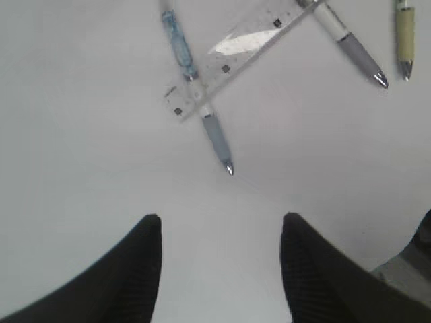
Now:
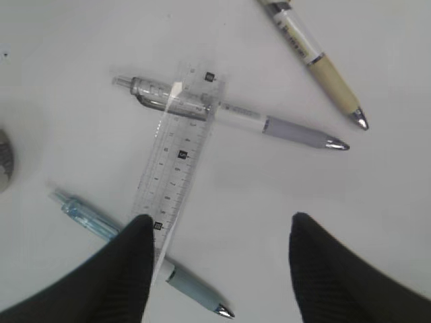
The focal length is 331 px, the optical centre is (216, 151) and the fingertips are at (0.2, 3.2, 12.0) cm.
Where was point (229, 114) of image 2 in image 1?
[326, 13]
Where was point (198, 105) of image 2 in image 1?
out of view
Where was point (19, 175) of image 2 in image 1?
out of view
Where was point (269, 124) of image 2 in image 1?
[347, 38]
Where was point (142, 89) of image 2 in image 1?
out of view
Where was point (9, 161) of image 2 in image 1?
out of view
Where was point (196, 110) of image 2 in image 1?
out of view
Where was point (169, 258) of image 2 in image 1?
[212, 105]
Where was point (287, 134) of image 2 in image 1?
[355, 52]
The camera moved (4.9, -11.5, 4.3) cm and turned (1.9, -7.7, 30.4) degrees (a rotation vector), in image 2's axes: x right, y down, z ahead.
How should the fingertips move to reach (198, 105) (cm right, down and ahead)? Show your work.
Match in image 1: out of view, so can't triangulate
Depth by eye ≈ 19.7 cm
Right of the camera = (x - centre x) × depth / focal length = (198 - 216) × 19.7 / 331 = -1.1 cm
Down from the camera = (y - centre y) × depth / focal length = (105 - 151) × 19.7 / 331 = -2.7 cm
From the fingertips = (right, down, depth) - fingertips = (-1.1, -2.7, 19.7) - (0.2, 3.2, 12.0) = (-1.3, -5.9, 7.7) cm
If I closed now, would that point be between the fingertips? no
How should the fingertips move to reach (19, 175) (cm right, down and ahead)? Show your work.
Match in image 1: out of view, so can't triangulate
Depth by eye ≈ 21.6 cm
Right of the camera ≈ -12.7 cm
Down from the camera ≈ 1.6 cm
From the fingertips = (right, down, depth) - fingertips = (-12.7, 1.6, 21.6) - (0.2, 3.2, 12.0) = (-12.9, -1.6, 9.6) cm
If I closed now, would that point be between the fingertips? no
